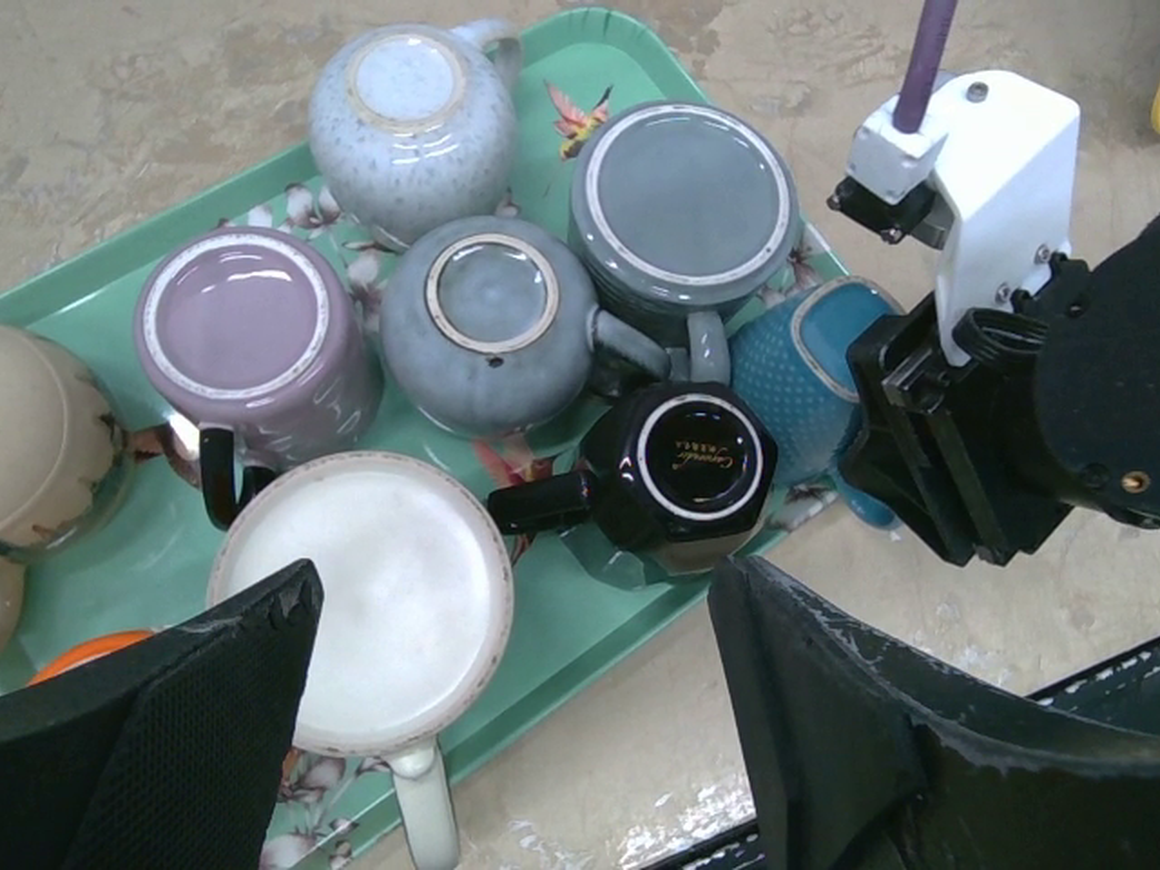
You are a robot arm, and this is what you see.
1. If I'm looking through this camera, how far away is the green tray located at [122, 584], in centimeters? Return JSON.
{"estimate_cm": 35.5}
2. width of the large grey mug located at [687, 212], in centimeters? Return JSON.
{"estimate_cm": 9.6}
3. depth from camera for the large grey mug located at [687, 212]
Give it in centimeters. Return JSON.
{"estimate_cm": 33.9}
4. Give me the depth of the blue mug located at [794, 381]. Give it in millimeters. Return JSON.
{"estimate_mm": 315}
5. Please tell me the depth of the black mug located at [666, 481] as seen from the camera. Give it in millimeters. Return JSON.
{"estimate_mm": 280}
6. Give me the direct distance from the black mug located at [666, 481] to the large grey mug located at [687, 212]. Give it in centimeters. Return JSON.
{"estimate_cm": 12.9}
